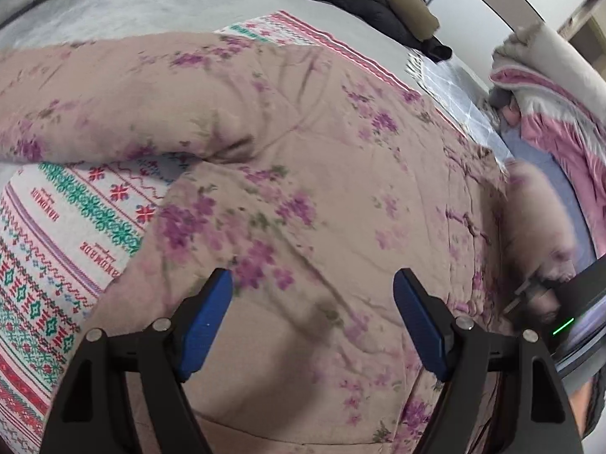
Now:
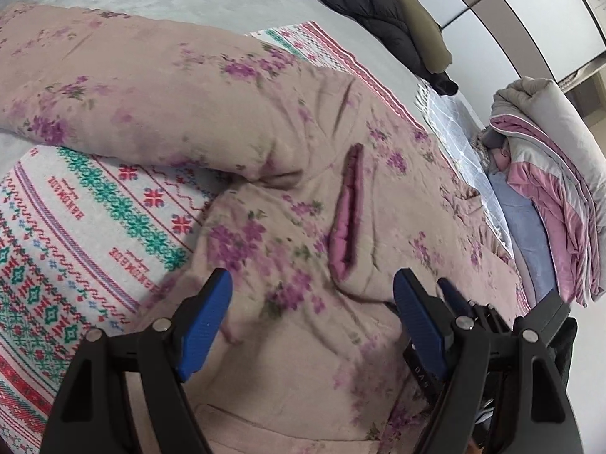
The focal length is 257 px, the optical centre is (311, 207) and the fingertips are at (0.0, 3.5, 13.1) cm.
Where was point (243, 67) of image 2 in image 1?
[192, 56]
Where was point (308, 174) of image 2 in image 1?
[265, 140]
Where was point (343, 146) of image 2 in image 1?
[312, 108]
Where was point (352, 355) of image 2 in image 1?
[333, 340]
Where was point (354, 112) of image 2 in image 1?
[323, 76]
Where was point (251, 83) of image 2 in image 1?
[199, 68]
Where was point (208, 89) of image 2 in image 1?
[155, 81]
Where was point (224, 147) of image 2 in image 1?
[166, 127]
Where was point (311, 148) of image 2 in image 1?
[267, 115]
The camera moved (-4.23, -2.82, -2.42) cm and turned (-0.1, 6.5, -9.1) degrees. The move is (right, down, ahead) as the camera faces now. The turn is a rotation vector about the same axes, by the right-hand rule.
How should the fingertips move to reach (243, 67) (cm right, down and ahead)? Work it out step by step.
Same point in image 1: (192, 56)
Lens distortion: too large to triangulate
Depth ≈ 18.8 cm
Right of the camera ≈ -5.7 cm
Down from the camera ≈ -11.8 cm
Offset = (right, down, depth) - fingertips = (-5.7, -11.8, 18.8) - (0.0, 3.5, 13.1) = (-5.7, -15.3, 5.7) cm
Between the fingers? no
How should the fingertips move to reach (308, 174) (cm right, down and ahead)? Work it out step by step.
Same point in image 1: (265, 140)
Lens distortion: small
Without the rotation = (265, 140) rotated by (0.1, -6.5, 9.1) degrees = (246, 129)
Disparity in x = 246 - 308 = -62 px
Pixels from centre = 246 - 311 = -65 px
Depth = (focal length · move right - pixels from centre · move ahead) / disparity = (257 · (-4.23) - (-65) · (-2.42)) / (-62) = (-1087.11 - 157.3) / (-62) = -1244.41 / (-62) = 20.1 cm
Right of the camera = (x - centre x) · depth / focal length = (308 - 311) · 20.1 / 257 = -0.2 cm
Down from the camera = (y - centre y) · depth / focal length = (174 - 207) · 20.1 / 257 = -2.6 cm
Offset = (right, down, depth) - fingertips = (-0.2, -2.6, 20.1) - (0.0, 3.5, 13.1) = (-0.2, -6.1, 7.0) cm
Between the fingers? no
